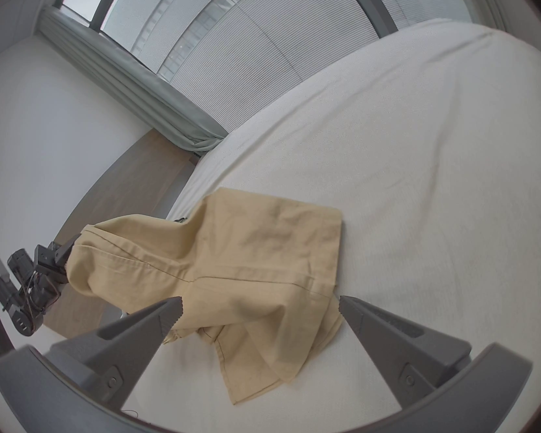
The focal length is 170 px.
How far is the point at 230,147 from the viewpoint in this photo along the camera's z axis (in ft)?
2.717

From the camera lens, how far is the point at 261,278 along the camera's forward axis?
0.138 m

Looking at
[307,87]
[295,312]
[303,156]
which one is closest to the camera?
[295,312]

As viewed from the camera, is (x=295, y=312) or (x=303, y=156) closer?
(x=295, y=312)

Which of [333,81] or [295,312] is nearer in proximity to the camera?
[295,312]

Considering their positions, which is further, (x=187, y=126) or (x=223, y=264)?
(x=187, y=126)

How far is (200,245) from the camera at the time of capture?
0.230 m

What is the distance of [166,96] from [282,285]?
1369mm

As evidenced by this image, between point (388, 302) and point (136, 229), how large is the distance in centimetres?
32.6

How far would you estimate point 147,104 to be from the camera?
89.1 centimetres

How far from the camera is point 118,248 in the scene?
18.5 centimetres

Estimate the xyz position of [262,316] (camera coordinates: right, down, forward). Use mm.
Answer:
(-5, 83, 128)

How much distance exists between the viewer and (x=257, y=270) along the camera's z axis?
142mm

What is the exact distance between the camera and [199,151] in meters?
1.263

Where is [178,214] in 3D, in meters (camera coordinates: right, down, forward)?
(-0.443, -0.009, 0.745)

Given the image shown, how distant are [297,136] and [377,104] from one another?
198 millimetres

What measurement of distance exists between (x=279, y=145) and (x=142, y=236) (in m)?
0.381

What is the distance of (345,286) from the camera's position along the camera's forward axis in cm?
15.2

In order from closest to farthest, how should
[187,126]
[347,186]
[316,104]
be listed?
1. [347,186]
2. [316,104]
3. [187,126]

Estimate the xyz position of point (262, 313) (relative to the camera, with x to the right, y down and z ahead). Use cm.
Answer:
(-0.6, 7.9, 12.5)

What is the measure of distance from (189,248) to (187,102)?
47.40 inches

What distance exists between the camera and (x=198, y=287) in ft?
0.509

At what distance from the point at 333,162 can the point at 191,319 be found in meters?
0.292
